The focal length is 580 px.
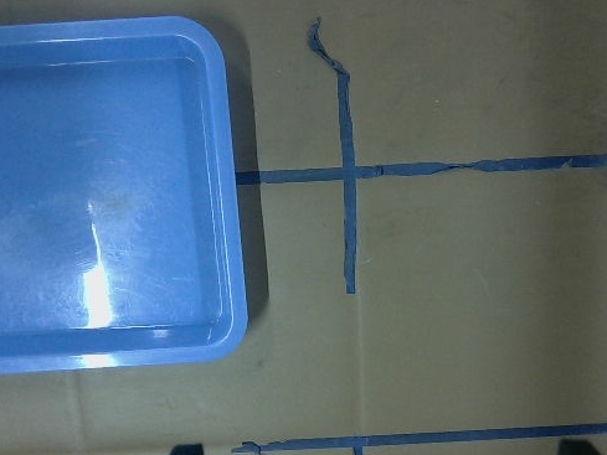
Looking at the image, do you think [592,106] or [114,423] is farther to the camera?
[114,423]

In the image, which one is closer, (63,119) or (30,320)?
(63,119)

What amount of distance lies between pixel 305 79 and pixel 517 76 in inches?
6.51

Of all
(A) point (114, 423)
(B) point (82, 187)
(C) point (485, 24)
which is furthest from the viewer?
(A) point (114, 423)

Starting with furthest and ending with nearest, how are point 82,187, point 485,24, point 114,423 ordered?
point 114,423
point 82,187
point 485,24

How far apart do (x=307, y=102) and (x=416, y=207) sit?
122 millimetres

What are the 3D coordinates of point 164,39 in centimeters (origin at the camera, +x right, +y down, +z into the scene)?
(-10.0, -13.6, 42.8)

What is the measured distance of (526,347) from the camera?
0.486 meters

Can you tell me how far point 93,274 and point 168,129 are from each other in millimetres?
136

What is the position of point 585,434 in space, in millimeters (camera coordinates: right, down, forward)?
(252, 186, 498)

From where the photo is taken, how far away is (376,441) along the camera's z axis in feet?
1.662

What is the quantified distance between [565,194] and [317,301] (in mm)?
223

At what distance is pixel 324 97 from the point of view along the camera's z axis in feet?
1.500

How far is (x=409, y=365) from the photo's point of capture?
0.492 m

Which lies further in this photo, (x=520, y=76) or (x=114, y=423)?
(x=114, y=423)

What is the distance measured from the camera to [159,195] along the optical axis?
0.474m

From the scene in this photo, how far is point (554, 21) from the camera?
1.446 ft

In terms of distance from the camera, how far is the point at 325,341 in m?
0.492

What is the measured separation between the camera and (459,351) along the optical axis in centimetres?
48.9

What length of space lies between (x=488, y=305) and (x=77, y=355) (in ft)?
1.114

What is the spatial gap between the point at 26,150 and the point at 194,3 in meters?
0.177

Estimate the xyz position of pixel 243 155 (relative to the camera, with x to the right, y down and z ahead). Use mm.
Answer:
(-47, -57, 467)

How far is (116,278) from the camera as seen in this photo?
488mm
